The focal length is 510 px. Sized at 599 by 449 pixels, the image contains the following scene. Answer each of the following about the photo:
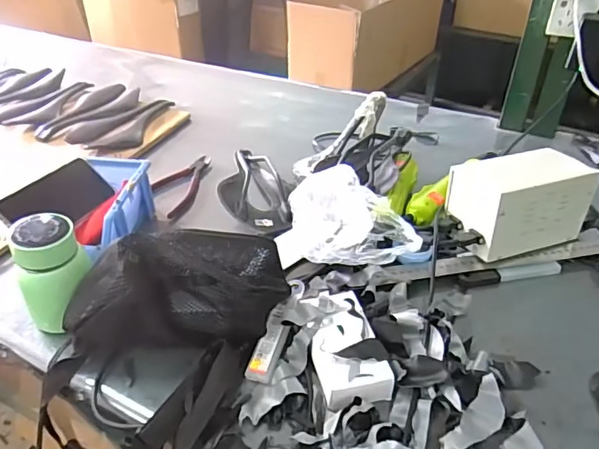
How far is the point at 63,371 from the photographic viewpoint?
510 mm

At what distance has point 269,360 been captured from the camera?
511mm

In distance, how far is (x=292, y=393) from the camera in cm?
48.1

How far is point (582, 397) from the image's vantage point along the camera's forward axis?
1.660 ft

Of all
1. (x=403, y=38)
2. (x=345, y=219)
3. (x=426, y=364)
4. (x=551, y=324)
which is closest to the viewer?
(x=426, y=364)

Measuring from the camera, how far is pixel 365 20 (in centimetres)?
202.2

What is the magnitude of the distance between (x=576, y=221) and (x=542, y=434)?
0.994 ft

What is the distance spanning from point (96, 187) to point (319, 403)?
1.470 feet

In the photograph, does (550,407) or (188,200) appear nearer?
(550,407)

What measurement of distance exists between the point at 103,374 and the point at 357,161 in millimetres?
452

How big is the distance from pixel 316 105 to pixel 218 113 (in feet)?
0.69

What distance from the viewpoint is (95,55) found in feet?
4.24

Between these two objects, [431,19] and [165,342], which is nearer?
[165,342]

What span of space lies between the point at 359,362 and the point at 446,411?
92 millimetres

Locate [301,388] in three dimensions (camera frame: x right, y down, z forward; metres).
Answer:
(0.002, 0.162, 0.497)

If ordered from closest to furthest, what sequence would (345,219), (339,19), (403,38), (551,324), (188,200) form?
1. (345,219)
2. (551,324)
3. (188,200)
4. (339,19)
5. (403,38)

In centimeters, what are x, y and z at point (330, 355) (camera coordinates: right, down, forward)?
(2.9, 12.6, 48.8)

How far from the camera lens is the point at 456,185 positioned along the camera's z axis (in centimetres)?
65.4

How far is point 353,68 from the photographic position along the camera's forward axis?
1.98 m

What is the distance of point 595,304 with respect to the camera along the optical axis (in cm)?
63.9

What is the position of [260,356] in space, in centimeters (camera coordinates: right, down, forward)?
(-4.0, 13.5, 51.4)

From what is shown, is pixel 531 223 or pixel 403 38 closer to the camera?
pixel 531 223

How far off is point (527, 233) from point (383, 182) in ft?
0.64
